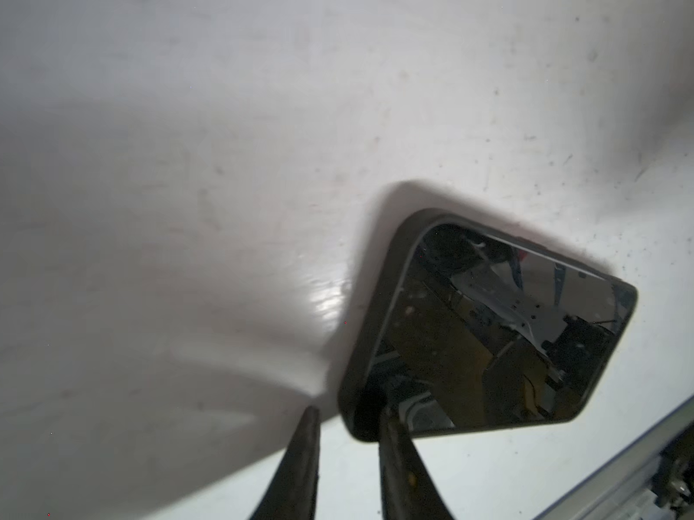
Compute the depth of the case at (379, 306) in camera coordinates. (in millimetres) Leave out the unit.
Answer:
89
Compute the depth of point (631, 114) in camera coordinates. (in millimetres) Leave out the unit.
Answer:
115
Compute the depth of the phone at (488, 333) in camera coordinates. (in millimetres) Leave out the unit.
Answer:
107
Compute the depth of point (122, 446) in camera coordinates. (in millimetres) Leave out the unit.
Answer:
76
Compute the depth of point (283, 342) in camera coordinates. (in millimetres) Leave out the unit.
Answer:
86
